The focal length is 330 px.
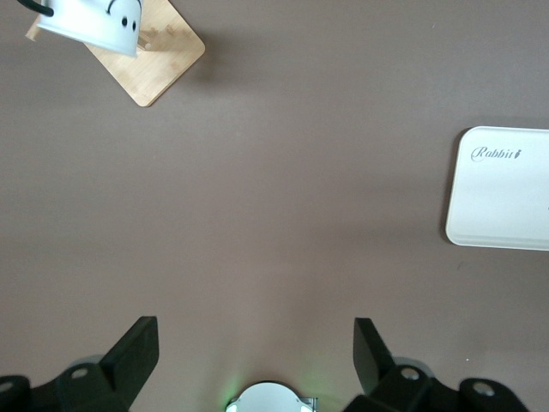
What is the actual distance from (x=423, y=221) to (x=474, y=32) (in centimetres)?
33.9

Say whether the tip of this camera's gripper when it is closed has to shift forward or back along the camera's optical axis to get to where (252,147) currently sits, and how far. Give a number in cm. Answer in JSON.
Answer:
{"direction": "forward", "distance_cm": 45.2}

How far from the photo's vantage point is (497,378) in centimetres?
69.4

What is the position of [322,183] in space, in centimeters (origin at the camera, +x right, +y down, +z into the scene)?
(8.4, -5.0, 62.5)

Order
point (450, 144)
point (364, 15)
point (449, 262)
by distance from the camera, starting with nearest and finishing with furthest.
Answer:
point (364, 15) < point (450, 144) < point (449, 262)

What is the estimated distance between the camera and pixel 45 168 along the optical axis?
0.639m

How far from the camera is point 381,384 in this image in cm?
10.0

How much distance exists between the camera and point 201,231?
652mm

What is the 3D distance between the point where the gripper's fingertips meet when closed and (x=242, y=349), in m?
0.590

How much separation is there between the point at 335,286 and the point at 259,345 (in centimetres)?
20.7

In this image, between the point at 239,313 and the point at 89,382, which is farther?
the point at 239,313

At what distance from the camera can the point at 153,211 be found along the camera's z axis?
0.648 meters

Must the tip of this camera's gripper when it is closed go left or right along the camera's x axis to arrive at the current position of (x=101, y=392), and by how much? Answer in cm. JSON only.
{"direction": "left", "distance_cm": 3.9}

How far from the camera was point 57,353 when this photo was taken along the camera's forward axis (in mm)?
721

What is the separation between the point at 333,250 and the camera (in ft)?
2.133

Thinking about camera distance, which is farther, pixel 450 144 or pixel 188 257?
pixel 188 257

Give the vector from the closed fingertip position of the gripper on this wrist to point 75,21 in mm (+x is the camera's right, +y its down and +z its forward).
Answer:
(-183, -243, 151)

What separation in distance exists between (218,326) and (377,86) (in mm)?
562

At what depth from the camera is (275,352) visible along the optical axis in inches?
27.58

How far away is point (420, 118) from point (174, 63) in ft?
1.474

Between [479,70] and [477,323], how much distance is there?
48.5 centimetres

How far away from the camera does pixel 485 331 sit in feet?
2.209

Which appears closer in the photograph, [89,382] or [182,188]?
[89,382]

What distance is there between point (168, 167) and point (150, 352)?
52.8cm

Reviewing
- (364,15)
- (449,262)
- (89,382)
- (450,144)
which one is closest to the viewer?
(89,382)

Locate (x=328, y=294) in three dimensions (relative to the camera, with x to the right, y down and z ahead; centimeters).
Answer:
(10.2, 17.1, 67.0)

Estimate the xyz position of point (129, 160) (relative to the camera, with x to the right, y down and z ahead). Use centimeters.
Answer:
(-28.2, -9.4, 63.0)
